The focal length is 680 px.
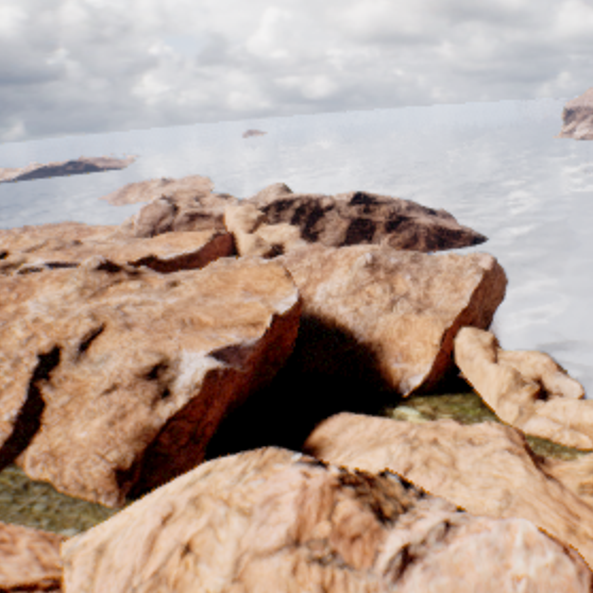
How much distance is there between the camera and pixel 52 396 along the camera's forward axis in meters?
45.4

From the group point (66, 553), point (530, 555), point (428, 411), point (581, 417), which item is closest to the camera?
point (530, 555)

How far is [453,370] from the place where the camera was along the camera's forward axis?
62150mm

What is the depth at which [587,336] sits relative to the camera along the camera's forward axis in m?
67.7

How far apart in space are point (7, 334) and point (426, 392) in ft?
104

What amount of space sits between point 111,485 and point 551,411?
29599mm

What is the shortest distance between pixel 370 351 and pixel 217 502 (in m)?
37.4

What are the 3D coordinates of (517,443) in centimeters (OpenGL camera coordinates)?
(1224, -779, -3772)

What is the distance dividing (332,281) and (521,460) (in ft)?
136

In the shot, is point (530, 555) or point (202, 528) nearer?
point (530, 555)

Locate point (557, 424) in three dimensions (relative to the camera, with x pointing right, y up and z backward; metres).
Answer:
(18.88, -8.93, -48.79)

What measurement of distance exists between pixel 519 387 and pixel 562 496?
19.1m

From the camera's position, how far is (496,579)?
2376 centimetres

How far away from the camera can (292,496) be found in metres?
26.4

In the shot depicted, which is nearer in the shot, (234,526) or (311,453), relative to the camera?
(234,526)

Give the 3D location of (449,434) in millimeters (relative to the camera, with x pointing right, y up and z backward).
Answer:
(8841, -7494, -39328)

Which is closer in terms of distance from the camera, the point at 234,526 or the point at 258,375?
the point at 234,526

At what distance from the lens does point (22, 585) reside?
26.5m

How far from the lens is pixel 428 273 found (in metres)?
72.4

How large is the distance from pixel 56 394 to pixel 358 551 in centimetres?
2654

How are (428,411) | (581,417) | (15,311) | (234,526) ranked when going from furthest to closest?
1. (15,311)
2. (428,411)
3. (581,417)
4. (234,526)

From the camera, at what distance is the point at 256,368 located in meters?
52.8

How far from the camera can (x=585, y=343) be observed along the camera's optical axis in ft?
218
